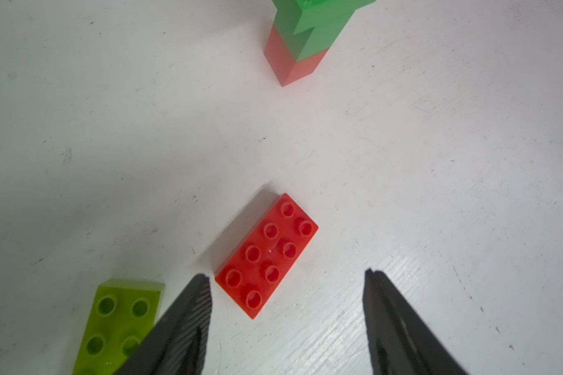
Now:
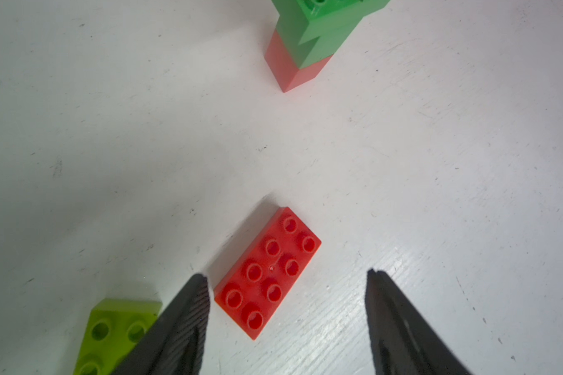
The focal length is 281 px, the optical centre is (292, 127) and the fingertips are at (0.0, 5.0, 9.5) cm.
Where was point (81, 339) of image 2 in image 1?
[88, 315]
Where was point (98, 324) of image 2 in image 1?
[104, 299]
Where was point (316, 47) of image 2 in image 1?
[311, 38]
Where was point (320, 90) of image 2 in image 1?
[318, 84]
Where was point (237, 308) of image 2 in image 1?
[236, 287]
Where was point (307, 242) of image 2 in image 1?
[304, 226]
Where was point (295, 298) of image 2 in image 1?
[294, 282]
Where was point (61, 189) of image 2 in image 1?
[71, 174]
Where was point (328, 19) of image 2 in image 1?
[321, 9]
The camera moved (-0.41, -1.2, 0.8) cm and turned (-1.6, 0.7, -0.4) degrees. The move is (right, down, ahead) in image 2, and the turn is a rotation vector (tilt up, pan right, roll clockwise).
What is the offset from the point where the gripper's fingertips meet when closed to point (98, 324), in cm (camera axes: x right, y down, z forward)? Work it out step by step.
Same point in image 1: (104, 299)
Lens distortion: small
Corrected for the turn = (104, 299) rotated by (1.6, -0.7, 0.4) degrees = (101, 288)
Shift in y = 288 - 324 = -36 px
Pixels from centre = 288 - 127 = 161 px
Depth = (focal length · move down - pixels from centre · move ahead) / shift = (281 · (-1.2) - 161 · 0.8) / (-36) = (-337.2 - 128.8) / (-36) = -466 / (-36) = 12.9 cm
Right of the camera ≈ -8.9 cm
Down from the camera ≈ 8.5 cm
From the fingertips = (right, down, depth) - fingertips = (-8.9, 8.5, 12.9) - (0.0, 5.0, 9.5) = (-8.9, 3.5, 3.4) cm
Would closing now pinch that exact spot? no
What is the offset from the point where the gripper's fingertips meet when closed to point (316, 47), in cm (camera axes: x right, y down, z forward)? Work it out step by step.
Same point in image 1: (311, 38)
Lens distortion: small, but non-square pixels can throw off triangulation
Estimated depth ≈ 15.9 cm
Right of the camera ≈ 1.4 cm
Down from the camera ≈ -4.3 cm
From the fingertips = (right, down, depth) - fingertips = (1.4, -4.3, 15.9) - (0.0, 5.0, 9.5) = (1.4, -9.3, 6.4) cm
Would closing now pinch that exact spot? no
